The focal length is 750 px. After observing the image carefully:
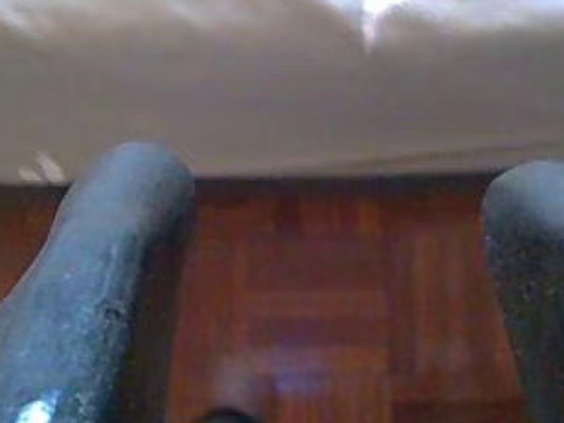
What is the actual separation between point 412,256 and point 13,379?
2.088 ft

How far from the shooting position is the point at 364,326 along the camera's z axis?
67.9 cm

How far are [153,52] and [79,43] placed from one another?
0.032 m

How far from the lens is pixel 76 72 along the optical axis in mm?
347

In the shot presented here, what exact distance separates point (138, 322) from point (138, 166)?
0.026 meters

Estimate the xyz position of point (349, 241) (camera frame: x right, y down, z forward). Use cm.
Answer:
(6.3, 2.7, 67.7)

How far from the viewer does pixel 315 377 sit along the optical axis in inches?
26.74

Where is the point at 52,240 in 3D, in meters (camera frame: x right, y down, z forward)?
(-0.023, 0.003, 0.074)

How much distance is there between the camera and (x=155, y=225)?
7.8 cm

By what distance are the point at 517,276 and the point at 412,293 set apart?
1.958 ft

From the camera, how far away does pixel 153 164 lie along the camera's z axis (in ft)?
0.292

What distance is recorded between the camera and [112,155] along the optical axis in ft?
0.303

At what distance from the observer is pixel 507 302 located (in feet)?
0.319

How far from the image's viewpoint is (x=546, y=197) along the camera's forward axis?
0.284 feet

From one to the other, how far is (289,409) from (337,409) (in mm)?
43

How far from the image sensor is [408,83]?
0.360m

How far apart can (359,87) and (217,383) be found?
0.393 metres

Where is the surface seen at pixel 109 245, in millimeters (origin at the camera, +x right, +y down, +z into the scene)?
(-16, 3, 71)
